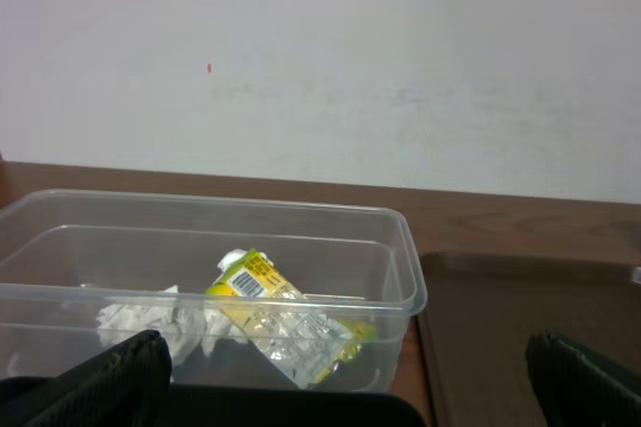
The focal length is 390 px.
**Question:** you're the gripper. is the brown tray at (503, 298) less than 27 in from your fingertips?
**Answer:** Yes

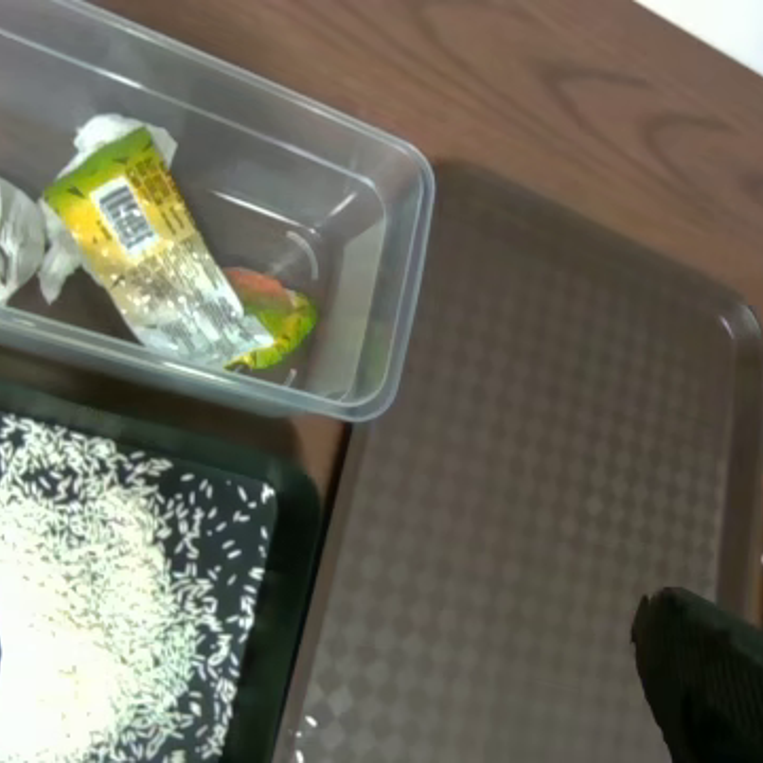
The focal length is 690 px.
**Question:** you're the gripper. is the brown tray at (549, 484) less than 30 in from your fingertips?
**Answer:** Yes

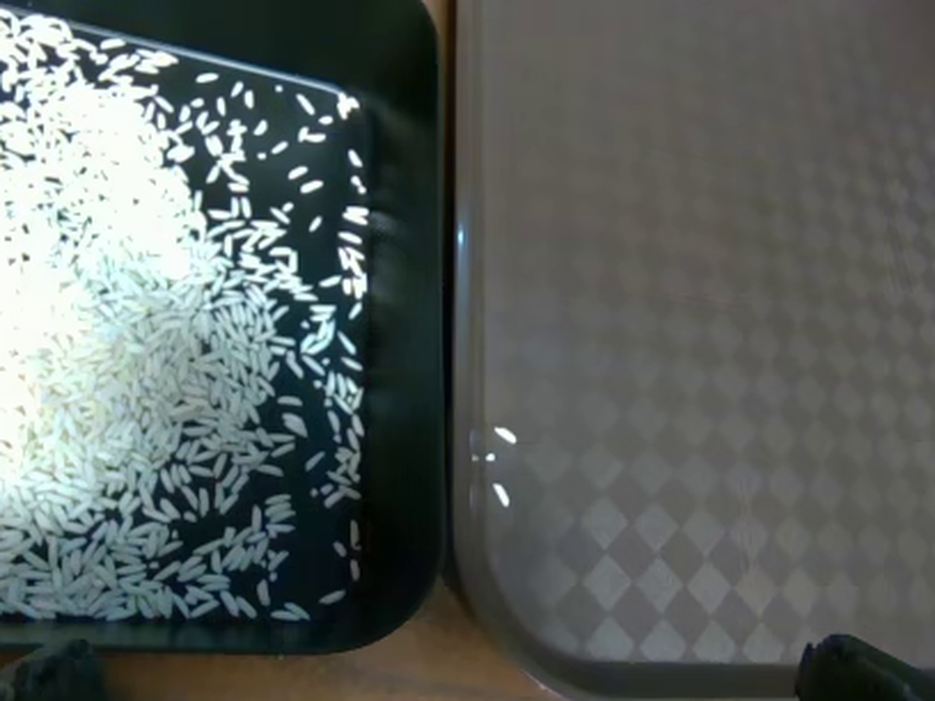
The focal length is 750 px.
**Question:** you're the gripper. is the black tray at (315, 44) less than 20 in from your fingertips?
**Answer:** Yes

